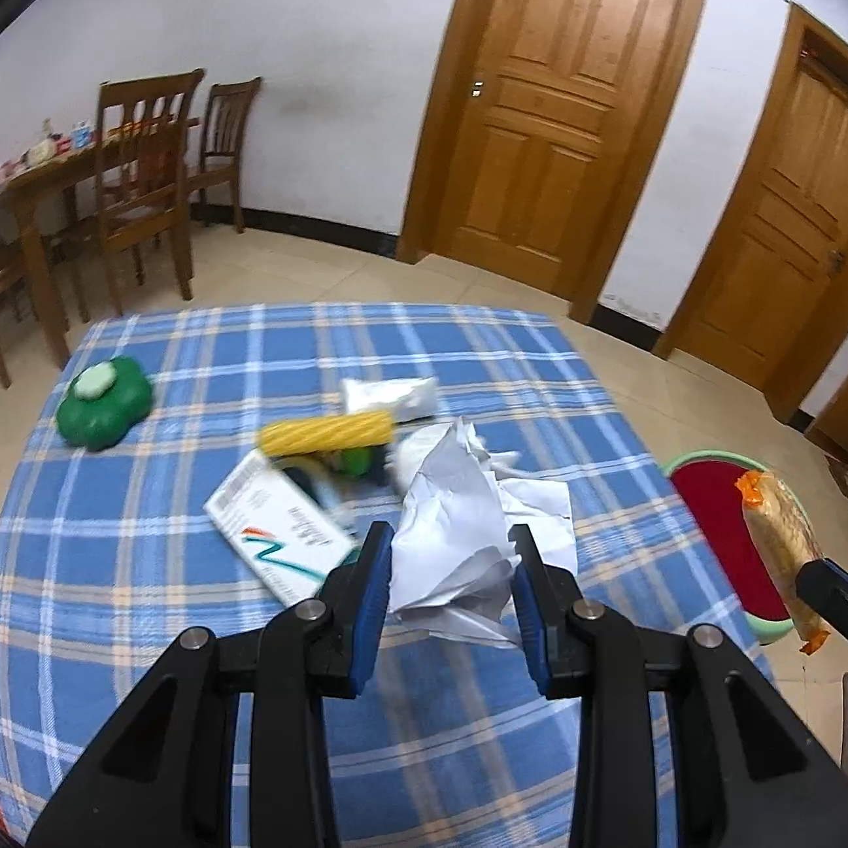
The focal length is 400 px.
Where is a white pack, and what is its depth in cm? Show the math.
Pixel: (389, 393)
Edge pixels: (343, 401), (438, 400)
Span in the image = sqrt((438 - 343)**2 + (401 - 400)**2) = 95 px
Real span ~ 7.1 cm
Distance from the camera = focal length * real span / span in the image = 400 * 7.1 / 95 = 29.9 cm
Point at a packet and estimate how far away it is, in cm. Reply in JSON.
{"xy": [781, 547], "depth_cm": 12.3}
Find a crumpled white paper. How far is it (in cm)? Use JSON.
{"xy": [461, 521], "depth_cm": 11.1}
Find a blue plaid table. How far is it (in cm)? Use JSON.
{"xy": [134, 586], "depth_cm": 16.6}
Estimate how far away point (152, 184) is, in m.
0.87
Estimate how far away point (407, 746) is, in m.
0.15
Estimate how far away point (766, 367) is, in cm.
179.1
